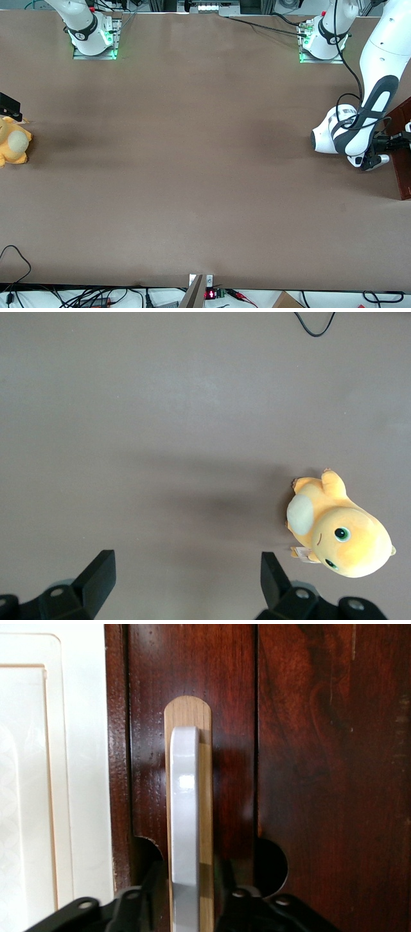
[request] What depth does the camera see the handle at 184,810 at, in m? Digits only.
[reply] 0.129
[request] At what distance from the camera does the spot at pixel 125,781 appear, in m? Digits only.
[reply] 0.161
[request] Tell me the distance from the viewpoint to the spot at pixel 223,881. Give it in m. Digits only.
[reply] 0.129
[request] Quick one: depth of the spot at pixel 248,885, in m? Digits only.
[reply] 0.162
[request] Report the depth value at the spot at pixel 106,679. Give it in m. Digits only.
[reply] 0.155
